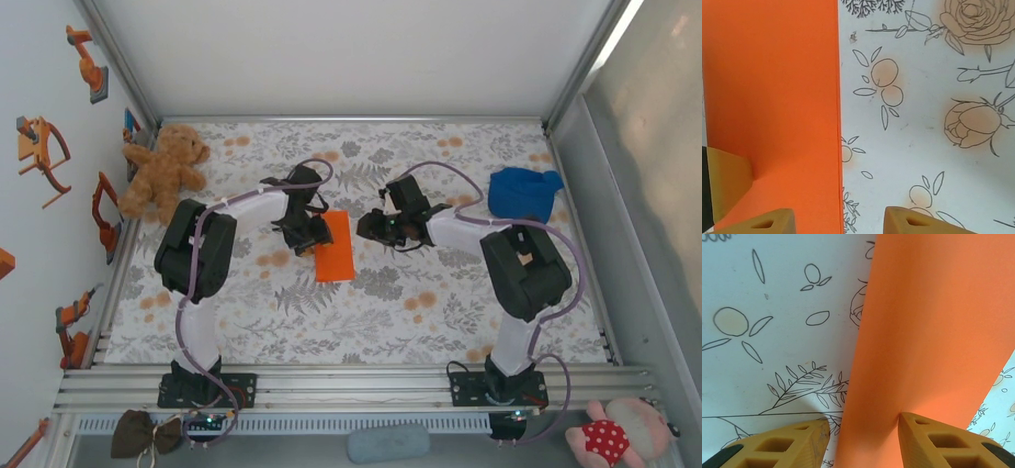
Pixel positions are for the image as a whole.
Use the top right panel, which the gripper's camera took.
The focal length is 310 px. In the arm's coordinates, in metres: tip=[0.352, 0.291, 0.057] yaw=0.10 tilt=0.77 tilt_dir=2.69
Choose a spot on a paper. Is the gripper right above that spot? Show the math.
Paper: pixel (771, 81)
Where the gripper would land: (903, 188)
Offset right in the image ≈ -0.076 m
Offset up in the image ≈ 0.045 m
Image right, in the arm's axes = (cos(yaw), sin(yaw)) = (cos(0.10), sin(0.10)) = (0.995, 0.100)
Image up, in the arm's axes = (-sin(yaw), cos(yaw)) = (-0.100, 0.995)
Move = offset right × image right + offset up × image up = -0.076 × (0.995, 0.100) + 0.045 × (-0.100, 0.995) = (-0.080, 0.037) m
Goal = tip + move = (0.352, 0.291) + (-0.080, 0.037) = (0.272, 0.328) m
Length of the move = √((-0.080)² + 0.037²) = 0.088 m
Lined up (within 0.02 m)? 0.088 ≥ 0.02, so no
